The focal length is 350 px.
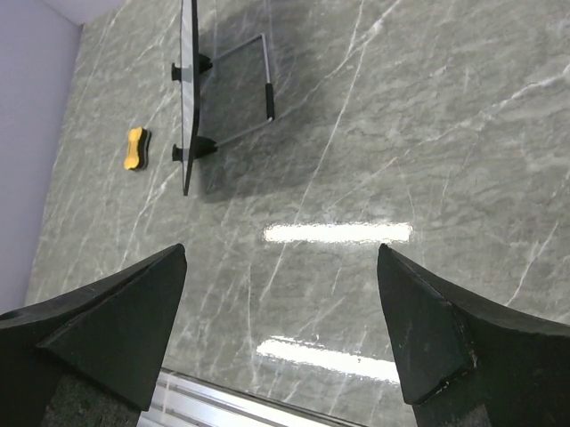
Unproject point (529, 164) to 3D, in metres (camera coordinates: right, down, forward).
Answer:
(0.207, -0.041, 0.302)

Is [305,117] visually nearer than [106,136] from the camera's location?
Yes

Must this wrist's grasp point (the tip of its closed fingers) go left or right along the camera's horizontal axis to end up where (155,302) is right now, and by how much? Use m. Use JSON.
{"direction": "left", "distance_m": 0.041}

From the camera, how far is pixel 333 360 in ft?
1.169

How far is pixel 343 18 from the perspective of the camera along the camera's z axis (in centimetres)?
43.8

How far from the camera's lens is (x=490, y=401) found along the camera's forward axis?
0.066 meters

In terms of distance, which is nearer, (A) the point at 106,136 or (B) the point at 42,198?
(A) the point at 106,136

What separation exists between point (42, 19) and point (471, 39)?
0.921m

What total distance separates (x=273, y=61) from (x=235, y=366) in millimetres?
402

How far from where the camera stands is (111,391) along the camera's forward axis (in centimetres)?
9.1

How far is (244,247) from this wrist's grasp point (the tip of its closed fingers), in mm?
302

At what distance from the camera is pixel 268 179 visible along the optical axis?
0.448 m

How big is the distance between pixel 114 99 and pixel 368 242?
23.61 inches

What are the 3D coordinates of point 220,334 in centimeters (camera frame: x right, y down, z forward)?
(-9.0, 15.4, 43.8)

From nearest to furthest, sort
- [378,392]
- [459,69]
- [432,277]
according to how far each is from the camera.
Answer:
[432,277]
[378,392]
[459,69]

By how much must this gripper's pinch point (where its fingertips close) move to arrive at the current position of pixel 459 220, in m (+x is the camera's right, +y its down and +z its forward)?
(0.160, -0.011, 0.173)

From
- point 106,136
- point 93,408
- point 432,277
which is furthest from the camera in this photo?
point 106,136

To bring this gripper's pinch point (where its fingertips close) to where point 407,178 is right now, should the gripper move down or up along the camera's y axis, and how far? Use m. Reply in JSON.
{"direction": "up", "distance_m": 0.052}

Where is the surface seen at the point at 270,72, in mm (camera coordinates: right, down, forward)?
(-30, -193, 484)

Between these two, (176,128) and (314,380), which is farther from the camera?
(176,128)

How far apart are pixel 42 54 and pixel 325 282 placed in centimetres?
85.8

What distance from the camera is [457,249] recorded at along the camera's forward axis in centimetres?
31.8

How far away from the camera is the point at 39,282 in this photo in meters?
0.702

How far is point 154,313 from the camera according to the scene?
0.117 m

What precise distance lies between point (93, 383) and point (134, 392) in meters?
0.023

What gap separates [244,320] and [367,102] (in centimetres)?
29.4

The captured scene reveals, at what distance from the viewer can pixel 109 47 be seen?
749mm
